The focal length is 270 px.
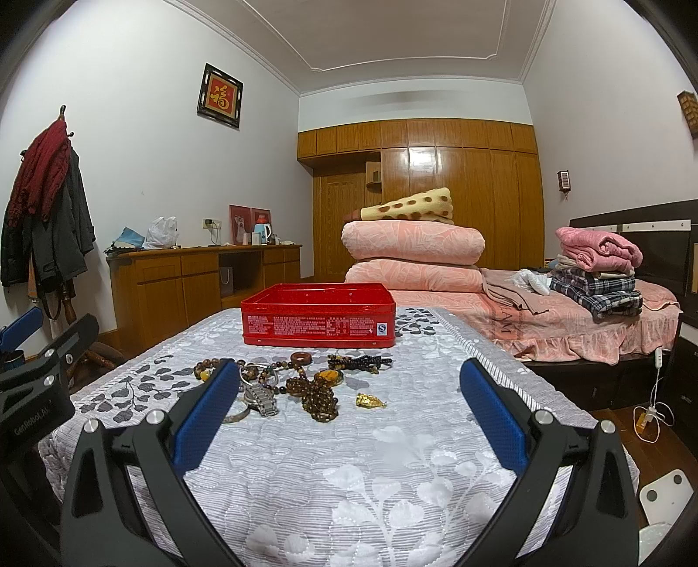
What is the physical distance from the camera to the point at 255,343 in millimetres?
404

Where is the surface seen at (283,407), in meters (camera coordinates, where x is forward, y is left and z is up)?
(0.239, 0.066, -0.119)

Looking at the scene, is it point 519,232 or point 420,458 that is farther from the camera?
point 519,232

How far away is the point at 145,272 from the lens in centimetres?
129.0

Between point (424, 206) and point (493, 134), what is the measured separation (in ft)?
9.70

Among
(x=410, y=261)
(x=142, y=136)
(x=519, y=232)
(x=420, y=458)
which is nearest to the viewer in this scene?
(x=420, y=458)

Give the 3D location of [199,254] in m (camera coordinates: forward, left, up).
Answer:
(1.722, 1.098, 0.232)

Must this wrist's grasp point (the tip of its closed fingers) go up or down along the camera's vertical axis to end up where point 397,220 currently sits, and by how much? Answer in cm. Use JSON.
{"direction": "up", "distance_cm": 33.6}

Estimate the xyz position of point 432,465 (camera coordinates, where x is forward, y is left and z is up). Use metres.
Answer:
(0.153, -0.059, -0.127)

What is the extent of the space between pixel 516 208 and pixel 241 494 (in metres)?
3.82

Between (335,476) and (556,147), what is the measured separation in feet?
12.09

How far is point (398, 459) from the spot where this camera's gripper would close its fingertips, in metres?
0.10

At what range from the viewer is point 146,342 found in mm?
1302

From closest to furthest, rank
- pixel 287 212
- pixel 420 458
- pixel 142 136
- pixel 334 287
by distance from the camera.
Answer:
pixel 420 458 < pixel 334 287 < pixel 142 136 < pixel 287 212

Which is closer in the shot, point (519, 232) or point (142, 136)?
point (142, 136)

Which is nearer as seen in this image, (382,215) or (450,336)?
(450,336)

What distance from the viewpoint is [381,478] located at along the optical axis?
5.72 inches

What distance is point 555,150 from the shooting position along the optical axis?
88.01 inches

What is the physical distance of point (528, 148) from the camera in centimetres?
276.3

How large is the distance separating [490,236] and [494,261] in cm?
34.2

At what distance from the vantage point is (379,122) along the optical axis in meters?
3.35

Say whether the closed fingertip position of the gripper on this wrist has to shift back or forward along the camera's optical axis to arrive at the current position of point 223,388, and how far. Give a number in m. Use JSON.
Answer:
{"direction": "back", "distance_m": 0.040}

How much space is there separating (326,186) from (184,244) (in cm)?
274.8

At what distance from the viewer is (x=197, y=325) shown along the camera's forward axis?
49.3 cm

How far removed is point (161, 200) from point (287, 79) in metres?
2.87

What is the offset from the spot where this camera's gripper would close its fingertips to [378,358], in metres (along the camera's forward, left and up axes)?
(0.212, -0.035, -0.057)

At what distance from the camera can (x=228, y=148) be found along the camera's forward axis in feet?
7.95
